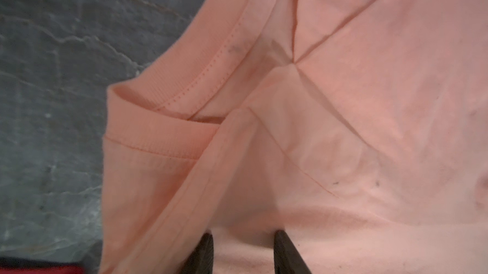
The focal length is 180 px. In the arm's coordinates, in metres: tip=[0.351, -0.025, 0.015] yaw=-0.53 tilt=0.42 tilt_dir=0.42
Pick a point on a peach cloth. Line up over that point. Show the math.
Peach cloth: pixel (310, 134)
Going straight down, the gripper lands at: (240, 244)
Offset right in the picture ≈ 0.033 m
Offset up in the picture ≈ 0.054 m
Picture right, in the arm's axes = (cos(yaw), sin(yaw)) = (cos(-0.53), sin(-0.53)) = (0.863, -0.506)
Picture up, in the arm's axes = (-sin(yaw), cos(yaw)) = (0.506, 0.863)
Move = offset right * picture right + offset up * picture up = 0.033 * (0.863, -0.506) + 0.054 * (0.506, 0.863) = (0.056, 0.030) m
New position = tip + move = (0.351, -0.025) + (0.056, 0.030) = (0.407, 0.005) m
Length of the move = sqrt(0.056^2 + 0.030^2) = 0.064 m
Already lined up (within 0.02 m)? 0.064 >= 0.02, so no
